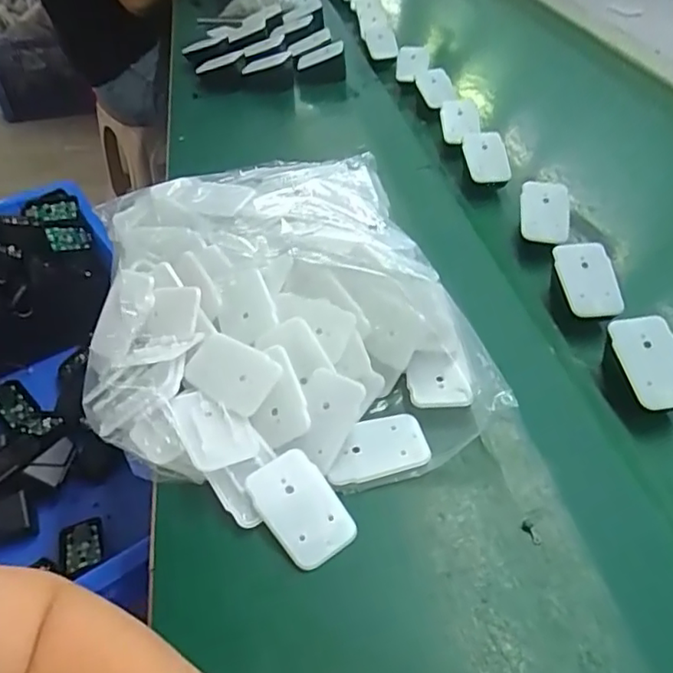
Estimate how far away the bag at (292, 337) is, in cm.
45.2
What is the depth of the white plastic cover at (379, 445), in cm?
38.7
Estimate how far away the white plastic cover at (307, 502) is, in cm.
35.8
